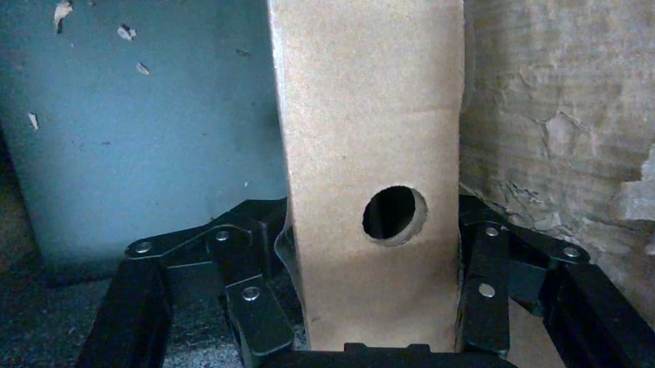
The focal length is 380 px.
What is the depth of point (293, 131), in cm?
10.3
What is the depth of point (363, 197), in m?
0.110
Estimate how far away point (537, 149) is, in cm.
13.4
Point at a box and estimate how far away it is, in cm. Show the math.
Location: (370, 133)
Edges: (286, 154), (458, 154)
Size in pixels = 458 − 286 = 172 px
Physical size ≈ 5.1 cm
Depth = focal length × physical size ÷ size in pixels = 380 × 5.1 ÷ 172 = 11.3 cm
